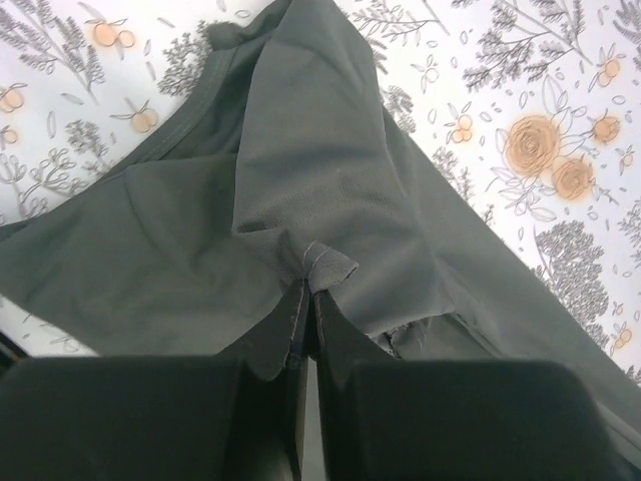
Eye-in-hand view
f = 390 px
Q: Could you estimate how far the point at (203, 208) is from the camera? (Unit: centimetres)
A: Approximately 23.2 centimetres.
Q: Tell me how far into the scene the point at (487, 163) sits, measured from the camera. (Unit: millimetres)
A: Approximately 258 millimetres.
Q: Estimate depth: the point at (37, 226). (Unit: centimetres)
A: The camera is 21.9 centimetres from the point at (37, 226).
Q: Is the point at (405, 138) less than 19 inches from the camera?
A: Yes.
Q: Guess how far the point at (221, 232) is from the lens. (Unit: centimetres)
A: Approximately 24.1 centimetres.
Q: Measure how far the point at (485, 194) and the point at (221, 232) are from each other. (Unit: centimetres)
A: Somewhere around 17.5 centimetres.
